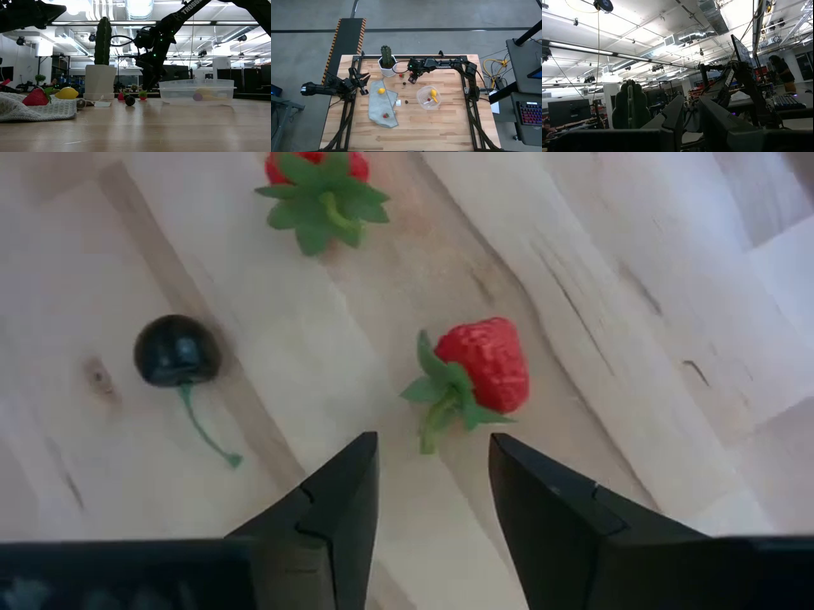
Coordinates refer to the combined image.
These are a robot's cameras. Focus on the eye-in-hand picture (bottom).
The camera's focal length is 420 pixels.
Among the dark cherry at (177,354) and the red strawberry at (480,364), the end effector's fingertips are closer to the red strawberry.
